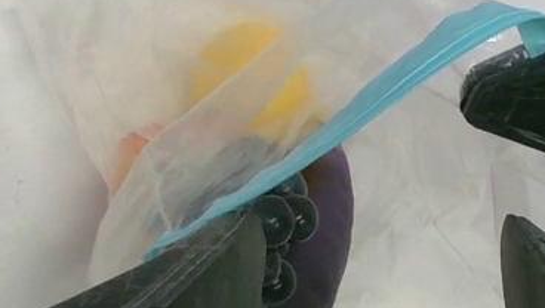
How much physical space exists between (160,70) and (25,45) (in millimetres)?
68

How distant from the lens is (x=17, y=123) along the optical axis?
0.345 metres

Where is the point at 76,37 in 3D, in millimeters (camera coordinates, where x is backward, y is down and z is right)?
(-369, -62, -102)

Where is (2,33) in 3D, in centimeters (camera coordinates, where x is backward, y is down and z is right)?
(-35.2, -6.0, -13.2)

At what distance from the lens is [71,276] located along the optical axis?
341mm

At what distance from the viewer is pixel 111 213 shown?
343mm

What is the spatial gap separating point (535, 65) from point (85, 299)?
4.84 inches

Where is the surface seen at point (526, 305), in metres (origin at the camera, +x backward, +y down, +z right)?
(-0.109, 0.027, 0.045)

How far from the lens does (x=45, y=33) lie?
1.187 feet

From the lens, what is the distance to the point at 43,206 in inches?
13.44

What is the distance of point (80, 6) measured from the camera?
14.69 inches

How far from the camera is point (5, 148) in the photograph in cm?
34.0

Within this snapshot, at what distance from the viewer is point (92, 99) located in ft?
1.196

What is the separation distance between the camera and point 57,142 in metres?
0.351

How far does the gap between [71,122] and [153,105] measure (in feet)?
0.143

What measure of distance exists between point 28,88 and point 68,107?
0.020 metres
